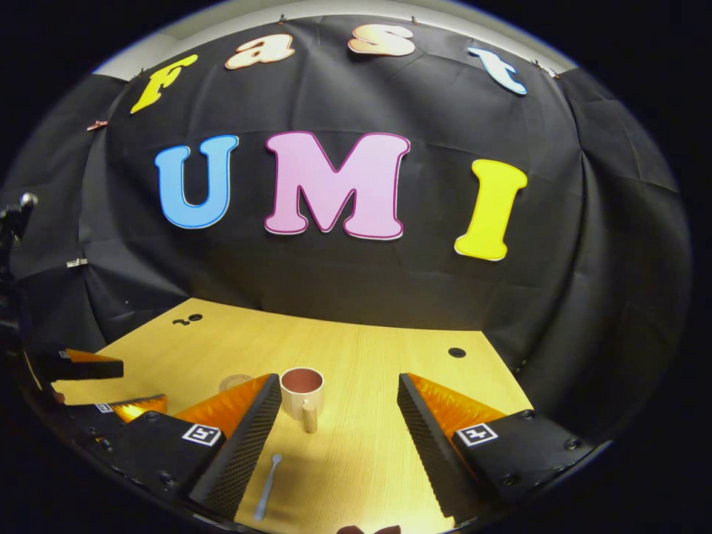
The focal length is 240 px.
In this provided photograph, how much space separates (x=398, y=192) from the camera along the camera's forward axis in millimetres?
523

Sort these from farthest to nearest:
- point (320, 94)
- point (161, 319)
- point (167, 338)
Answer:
point (161, 319) > point (167, 338) > point (320, 94)

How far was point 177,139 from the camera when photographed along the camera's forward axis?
1.548 ft

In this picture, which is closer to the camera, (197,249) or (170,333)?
(170,333)

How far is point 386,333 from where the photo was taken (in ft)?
2.133

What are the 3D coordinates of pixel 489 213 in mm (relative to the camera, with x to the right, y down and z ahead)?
(328, -149, 503)

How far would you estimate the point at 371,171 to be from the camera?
1.664 ft

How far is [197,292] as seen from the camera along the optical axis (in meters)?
0.728

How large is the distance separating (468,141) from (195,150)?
2.401 ft

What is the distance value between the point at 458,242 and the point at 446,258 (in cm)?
5.7

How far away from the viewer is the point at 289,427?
0.311 m

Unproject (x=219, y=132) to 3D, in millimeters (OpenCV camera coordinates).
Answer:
(-365, -428, 475)

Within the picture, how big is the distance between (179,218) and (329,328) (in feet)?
2.023

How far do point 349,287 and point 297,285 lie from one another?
0.149m

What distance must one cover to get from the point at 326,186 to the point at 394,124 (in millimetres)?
239

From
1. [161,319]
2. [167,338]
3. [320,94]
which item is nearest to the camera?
[320,94]

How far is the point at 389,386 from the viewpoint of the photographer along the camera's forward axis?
1.438ft

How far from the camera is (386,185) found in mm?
516

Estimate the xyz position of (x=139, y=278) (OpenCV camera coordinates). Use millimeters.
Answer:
(-838, 43, 642)

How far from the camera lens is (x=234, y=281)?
27.13 inches

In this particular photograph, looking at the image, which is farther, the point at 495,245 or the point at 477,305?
the point at 477,305

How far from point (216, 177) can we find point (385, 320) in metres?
0.665
